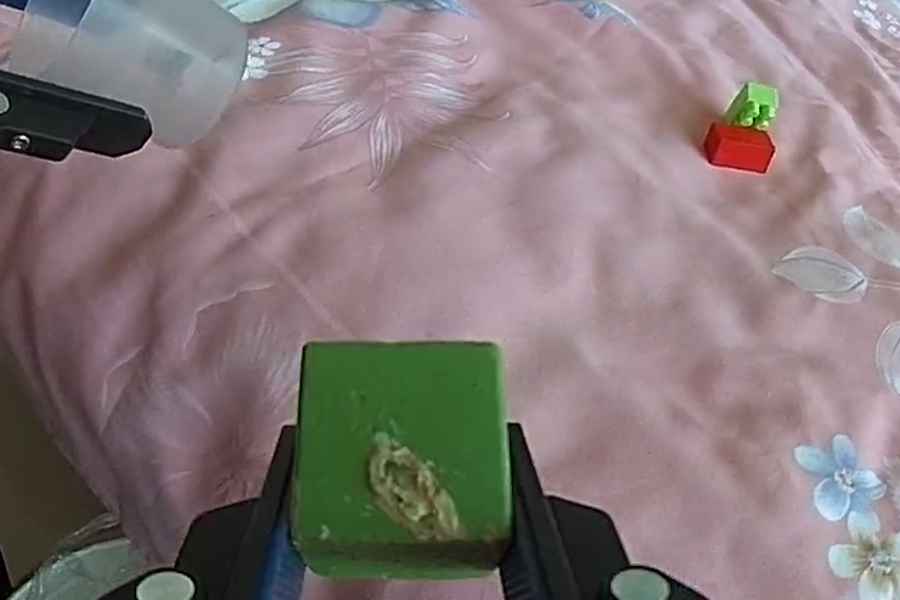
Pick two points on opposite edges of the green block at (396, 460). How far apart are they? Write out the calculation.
Real span ≈ 2.8 cm
Opposite edges: (296, 460), (508, 460)
Apparent span = 508 - 296 = 212 px
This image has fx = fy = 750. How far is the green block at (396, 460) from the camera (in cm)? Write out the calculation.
Depth = focal length × real span / apparent span = 750 × 2.8 / 212 = 9.9 cm
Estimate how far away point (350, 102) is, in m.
0.391
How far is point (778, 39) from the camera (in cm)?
56.9
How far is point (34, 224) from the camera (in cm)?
33.6
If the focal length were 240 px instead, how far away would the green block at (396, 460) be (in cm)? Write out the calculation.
Depth = focal length × real span / apparent span = 240 × 2.8 / 212 = 3.2 cm
